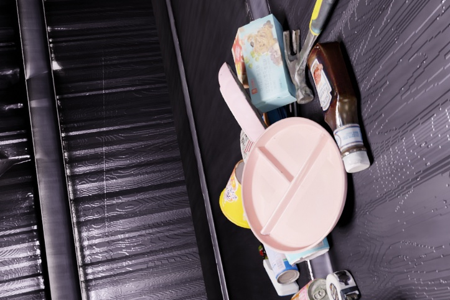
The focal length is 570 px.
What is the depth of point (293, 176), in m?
0.95
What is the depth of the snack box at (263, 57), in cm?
106.7
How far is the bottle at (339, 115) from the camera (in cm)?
84.5
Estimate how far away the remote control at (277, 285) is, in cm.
131.5
